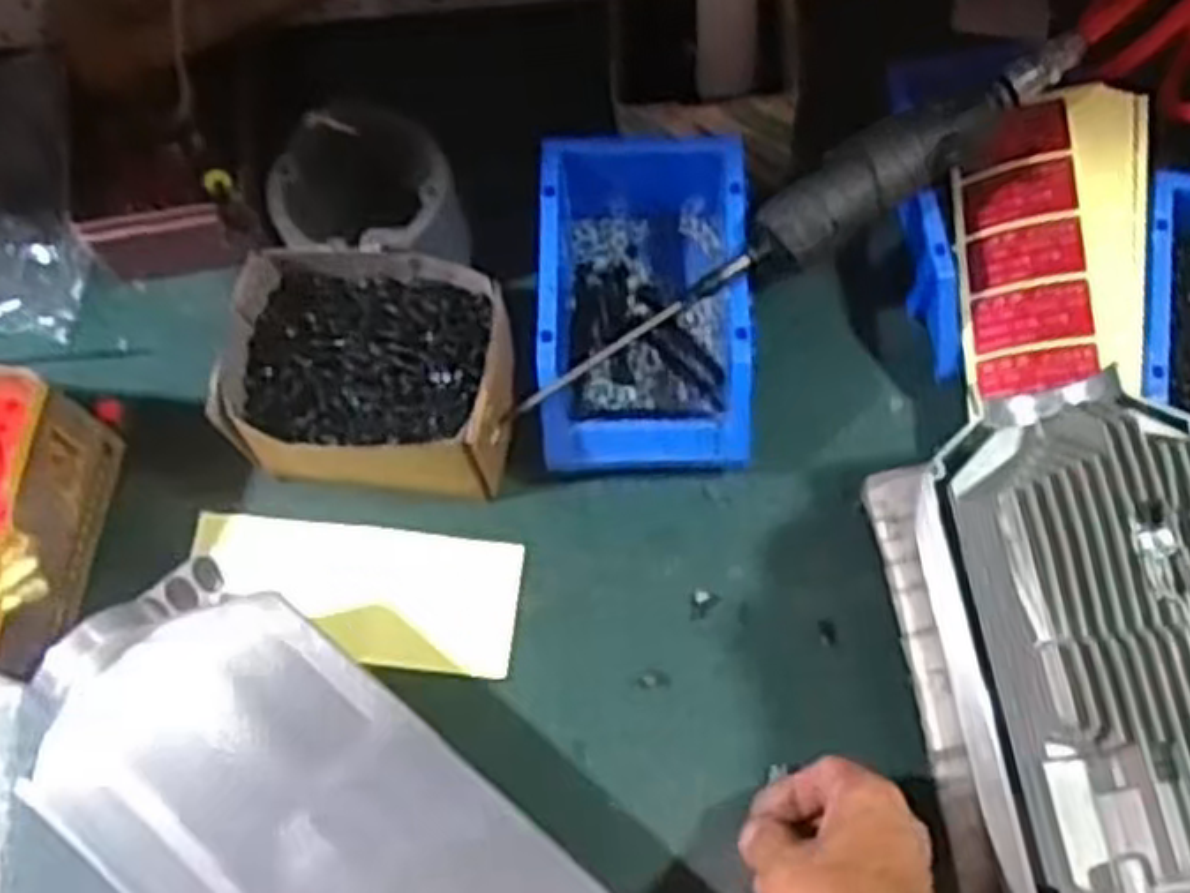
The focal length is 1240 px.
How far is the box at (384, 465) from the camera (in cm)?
68.6
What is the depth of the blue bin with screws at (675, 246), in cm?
71.1
